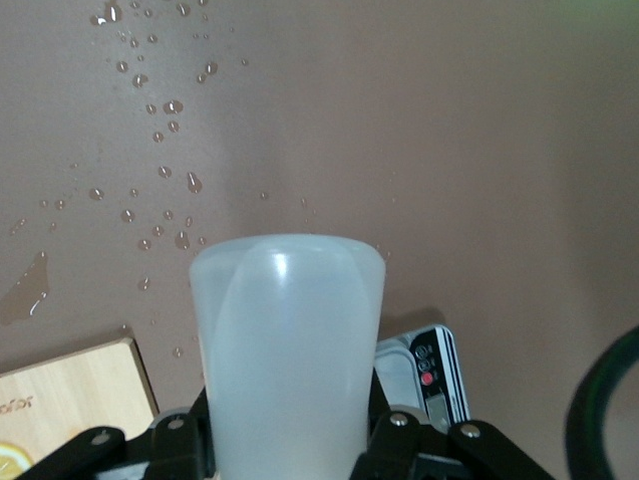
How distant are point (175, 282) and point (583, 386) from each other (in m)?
0.48

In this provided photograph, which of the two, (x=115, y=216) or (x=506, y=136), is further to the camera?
(x=506, y=136)

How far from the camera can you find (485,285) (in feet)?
1.40

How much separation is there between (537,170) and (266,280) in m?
0.42

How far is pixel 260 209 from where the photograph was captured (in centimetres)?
36.8

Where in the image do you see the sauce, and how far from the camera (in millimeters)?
[288, 349], 113 millimeters

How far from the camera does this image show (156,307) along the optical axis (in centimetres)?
35.7

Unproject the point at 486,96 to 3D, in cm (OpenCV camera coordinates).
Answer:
(17.5, -15.1, 40.6)

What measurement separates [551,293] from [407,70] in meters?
0.30

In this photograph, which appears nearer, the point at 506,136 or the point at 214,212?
the point at 214,212

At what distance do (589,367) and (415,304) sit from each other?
25.1 cm

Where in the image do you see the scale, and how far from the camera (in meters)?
(425,381), 0.393 meters

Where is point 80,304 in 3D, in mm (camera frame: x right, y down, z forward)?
(-212, 58, 343)

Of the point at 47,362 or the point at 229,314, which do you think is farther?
the point at 47,362

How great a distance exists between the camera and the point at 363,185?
387 mm

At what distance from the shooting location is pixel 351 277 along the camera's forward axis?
12.0 centimetres

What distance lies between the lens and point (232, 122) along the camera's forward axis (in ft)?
1.17

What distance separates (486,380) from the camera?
0.44 m

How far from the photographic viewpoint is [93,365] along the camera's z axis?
0.33 meters
